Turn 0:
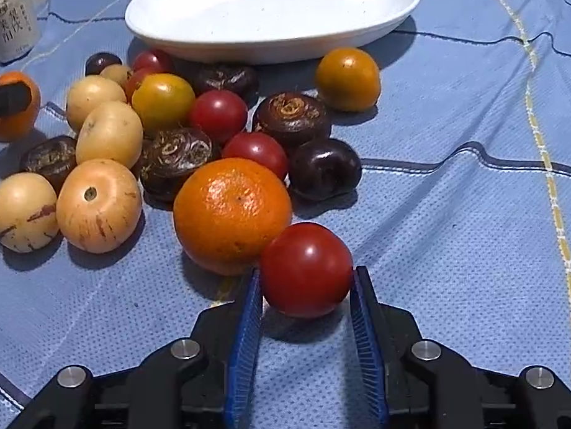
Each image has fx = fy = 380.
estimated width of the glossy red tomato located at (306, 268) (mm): 31
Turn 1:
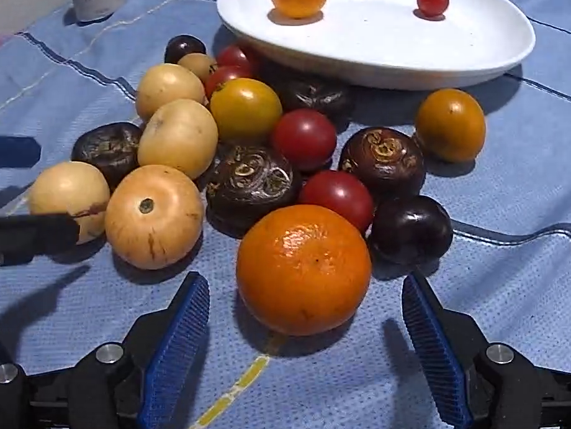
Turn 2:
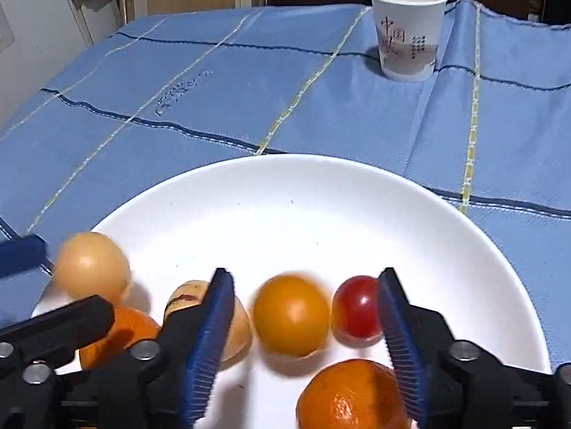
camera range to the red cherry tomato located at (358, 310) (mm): 161
